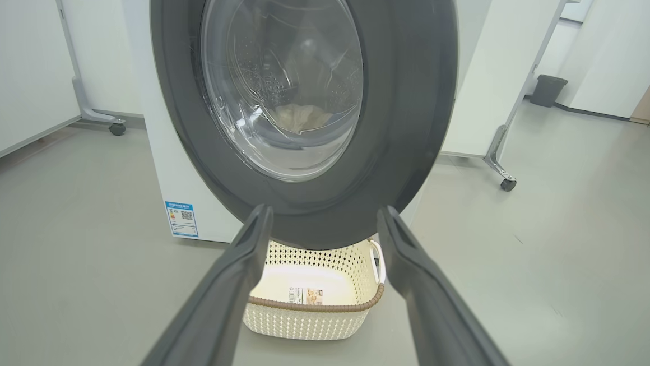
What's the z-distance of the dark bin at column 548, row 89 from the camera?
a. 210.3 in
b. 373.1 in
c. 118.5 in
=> c
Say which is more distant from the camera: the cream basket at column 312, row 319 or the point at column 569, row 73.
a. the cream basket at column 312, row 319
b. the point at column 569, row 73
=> b
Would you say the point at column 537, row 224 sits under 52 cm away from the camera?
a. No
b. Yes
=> a
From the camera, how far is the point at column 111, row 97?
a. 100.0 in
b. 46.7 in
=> b
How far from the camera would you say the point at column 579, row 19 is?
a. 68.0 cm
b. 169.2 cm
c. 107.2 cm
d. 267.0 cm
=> d
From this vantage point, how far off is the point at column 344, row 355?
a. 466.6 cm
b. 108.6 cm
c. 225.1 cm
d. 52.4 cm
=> d
